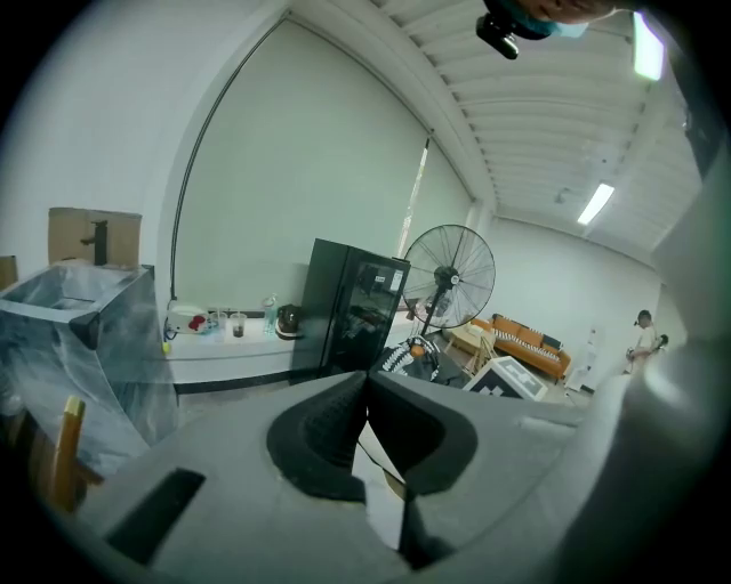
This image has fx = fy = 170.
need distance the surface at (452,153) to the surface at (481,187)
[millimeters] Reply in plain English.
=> The Euclidean distance from the surface at (452,153) to the surface at (481,187) measures 1019 mm.
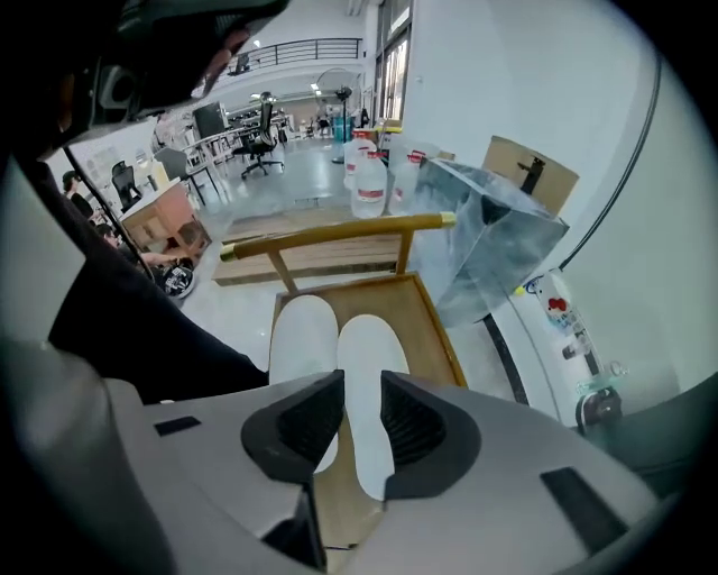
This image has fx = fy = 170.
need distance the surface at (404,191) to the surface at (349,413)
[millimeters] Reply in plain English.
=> The Euclidean distance from the surface at (404,191) to the surface at (349,413) measures 1430 mm.
